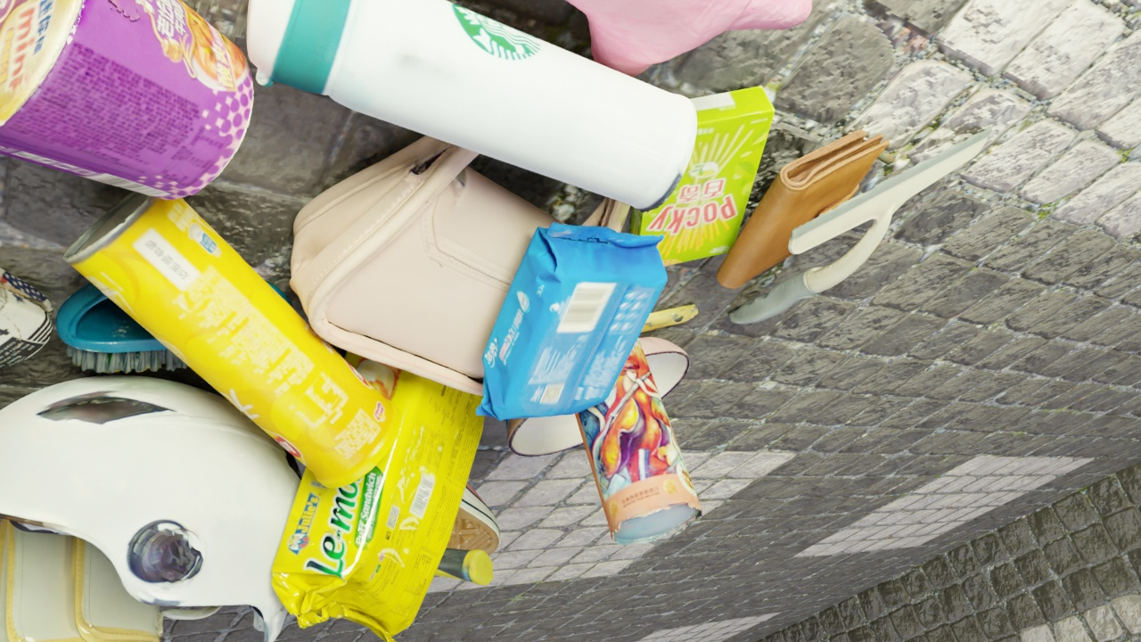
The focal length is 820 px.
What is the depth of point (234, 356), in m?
0.469
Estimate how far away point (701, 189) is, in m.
0.582
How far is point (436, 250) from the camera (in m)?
0.496
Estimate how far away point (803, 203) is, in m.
0.614
